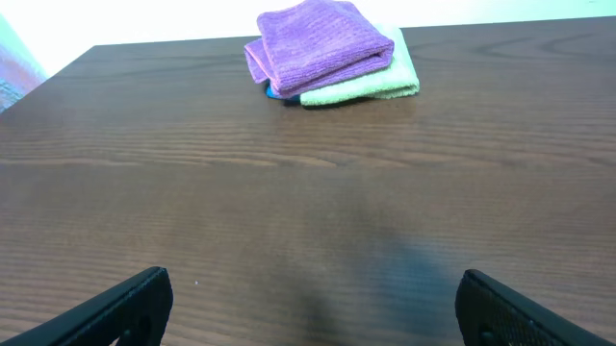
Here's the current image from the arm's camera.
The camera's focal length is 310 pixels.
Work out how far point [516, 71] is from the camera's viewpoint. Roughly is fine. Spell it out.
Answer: Forty-one centimetres.
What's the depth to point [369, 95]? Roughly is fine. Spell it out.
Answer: Forty centimetres.
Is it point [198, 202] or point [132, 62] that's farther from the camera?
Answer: Point [132, 62].
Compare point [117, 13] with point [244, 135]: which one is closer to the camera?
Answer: Point [244, 135].
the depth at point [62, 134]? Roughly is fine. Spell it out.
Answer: Forty-two centimetres.
